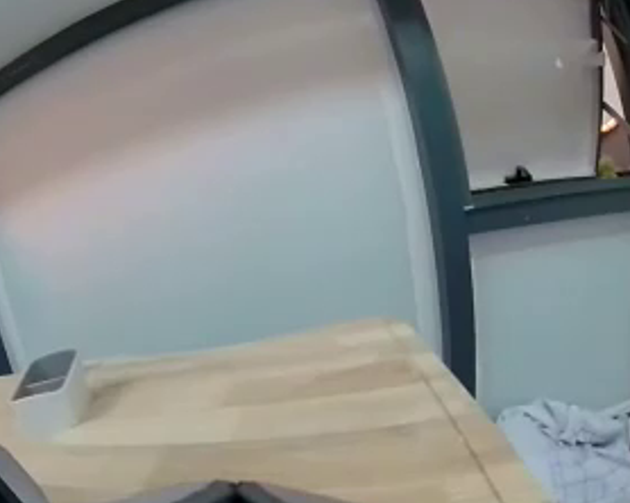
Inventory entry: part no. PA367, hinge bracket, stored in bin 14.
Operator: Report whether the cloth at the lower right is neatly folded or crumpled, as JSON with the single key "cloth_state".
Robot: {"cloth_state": "crumpled"}
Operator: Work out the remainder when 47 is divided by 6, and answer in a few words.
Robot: The remainder is 5.
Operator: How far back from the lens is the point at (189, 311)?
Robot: From the viewpoint of this photo, the point at (189, 311) is 104cm away.
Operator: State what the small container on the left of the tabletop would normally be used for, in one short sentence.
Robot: It would normally be used for holding and organizing small items.
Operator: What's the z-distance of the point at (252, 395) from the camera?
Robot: Looking through the camera, the point at (252, 395) is about 42cm away.
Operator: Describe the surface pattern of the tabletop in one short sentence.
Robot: The tabletop has a light wood pattern with bands of slightly different tan shades.
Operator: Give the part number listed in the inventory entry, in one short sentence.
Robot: The part number listed is PA367.
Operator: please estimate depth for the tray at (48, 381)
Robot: The distance between the lens and the tray at (48, 381) is 38cm.
